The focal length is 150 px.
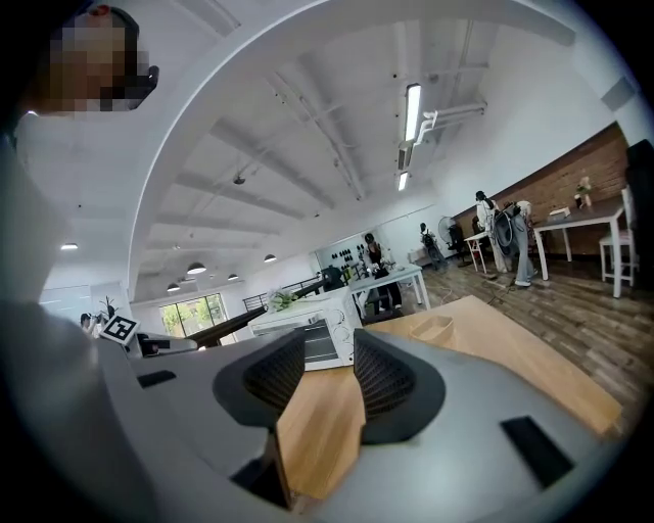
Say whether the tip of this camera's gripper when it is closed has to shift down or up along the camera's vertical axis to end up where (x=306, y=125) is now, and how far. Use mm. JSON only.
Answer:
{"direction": "up", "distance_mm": 2304}

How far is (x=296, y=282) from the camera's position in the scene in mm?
6627

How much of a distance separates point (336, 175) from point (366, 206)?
2.124 metres

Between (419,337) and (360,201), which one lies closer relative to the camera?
(419,337)

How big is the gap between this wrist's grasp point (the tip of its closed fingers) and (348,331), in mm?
447

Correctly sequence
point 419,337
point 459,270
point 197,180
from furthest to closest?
point 459,270 > point 197,180 > point 419,337

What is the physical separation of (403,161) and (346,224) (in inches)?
136.27

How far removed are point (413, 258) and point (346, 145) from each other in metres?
4.427

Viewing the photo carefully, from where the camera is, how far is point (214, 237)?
5.221 m

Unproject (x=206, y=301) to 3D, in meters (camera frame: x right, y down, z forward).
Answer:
(-6.124, 2.261, 6.234)

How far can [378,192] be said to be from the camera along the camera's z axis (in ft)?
18.944

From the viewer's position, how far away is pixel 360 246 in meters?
6.154

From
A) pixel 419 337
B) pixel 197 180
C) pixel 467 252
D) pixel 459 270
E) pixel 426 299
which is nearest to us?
pixel 419 337

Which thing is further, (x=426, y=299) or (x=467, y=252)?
(x=467, y=252)

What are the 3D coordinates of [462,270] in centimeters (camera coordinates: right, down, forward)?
(345.9, 37.2, 333.3)

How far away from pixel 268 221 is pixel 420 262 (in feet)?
20.414

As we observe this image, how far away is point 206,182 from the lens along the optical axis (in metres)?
2.796

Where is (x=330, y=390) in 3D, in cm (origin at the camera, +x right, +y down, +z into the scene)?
(-0.2, 43.9, 40.8)

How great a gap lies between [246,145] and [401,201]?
5.346m

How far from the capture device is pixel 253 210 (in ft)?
15.948

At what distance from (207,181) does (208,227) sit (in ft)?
6.772

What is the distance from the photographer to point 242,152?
223.8 cm

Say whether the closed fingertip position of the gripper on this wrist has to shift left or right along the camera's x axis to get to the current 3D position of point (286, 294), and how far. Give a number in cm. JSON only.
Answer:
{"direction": "left", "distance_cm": 20.3}

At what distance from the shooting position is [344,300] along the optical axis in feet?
1.792

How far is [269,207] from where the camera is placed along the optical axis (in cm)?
488.9

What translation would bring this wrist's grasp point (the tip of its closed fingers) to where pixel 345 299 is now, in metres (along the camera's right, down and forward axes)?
(0.064, 0.114, 0.466)

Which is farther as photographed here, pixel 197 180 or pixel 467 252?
pixel 467 252
